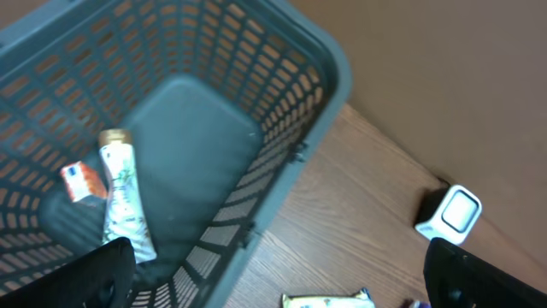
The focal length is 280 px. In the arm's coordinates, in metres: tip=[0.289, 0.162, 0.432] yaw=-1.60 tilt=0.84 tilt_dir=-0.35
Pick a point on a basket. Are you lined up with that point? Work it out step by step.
Basket: pixel (325, 77)
Where the gripper would land if lowered straight down: (192, 249)
Error right in the picture ≈ 0.134 m
Error up in the picture ≈ 0.219 m
Picture right, in the arm's axes = (cos(yaw), sin(yaw)) = (cos(-1.60), sin(-1.60)) = (-0.029, -1.000)
Picture up, in the arm's axes = (-sin(yaw), cos(yaw)) = (1.000, -0.029)
Move = error right × picture right + error up × picture up = 0.134 × (-0.029, -1.000) + 0.219 × (1.000, -0.029) = (0.215, -0.140) m
Goal = tip + move = (0.289, 0.162) + (0.215, -0.140) = (0.504, 0.022) m
Length of the move = √(0.215² + (-0.140)²) = 0.257 m
Lined up (within 0.02 m)? 0.257 ≥ 0.02, so no
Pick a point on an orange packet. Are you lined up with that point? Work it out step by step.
Orange packet: pixel (81, 181)
Where the gripper would land if lowered straight down: (192, 249)
Error right in the picture ≈ -0.161 m
Error up in the picture ≈ 0.087 m
Picture right, in the arm's axes = (cos(yaw), sin(yaw)) = (cos(-1.60), sin(-1.60)) = (-0.029, -1.000)
Picture up, in the arm's axes = (-sin(yaw), cos(yaw)) = (1.000, -0.029)
Move = error right × picture right + error up × picture up = -0.161 × (-0.029, -1.000) + 0.087 × (1.000, -0.029) = (0.092, 0.158) m
Goal = tip + move = (0.289, 0.162) + (0.092, 0.158) = (0.381, 0.320) m
Length of the move = √(0.092² + 0.158²) = 0.183 m
Lined up (within 0.02 m)? 0.183 ≥ 0.02, so no
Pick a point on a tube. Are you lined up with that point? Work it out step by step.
Tube: pixel (120, 192)
Where the gripper would land if lowered straight down: (192, 249)
Error right in the picture ≈ -0.115 m
Error up in the picture ≈ 0.081 m
Picture right, in the arm's axes = (cos(yaw), sin(yaw)) = (cos(-1.60), sin(-1.60)) = (-0.029, -1.000)
Picture up, in the arm's axes = (-sin(yaw), cos(yaw)) = (1.000, -0.029)
Move = error right × picture right + error up × picture up = -0.115 × (-0.029, -1.000) + 0.081 × (1.000, -0.029) = (0.084, 0.113) m
Goal = tip + move = (0.289, 0.162) + (0.084, 0.113) = (0.373, 0.275) m
Length of the move = √(0.084² + 0.113²) = 0.141 m
Lined up (within 0.02 m)? 0.141 ≥ 0.02, so no
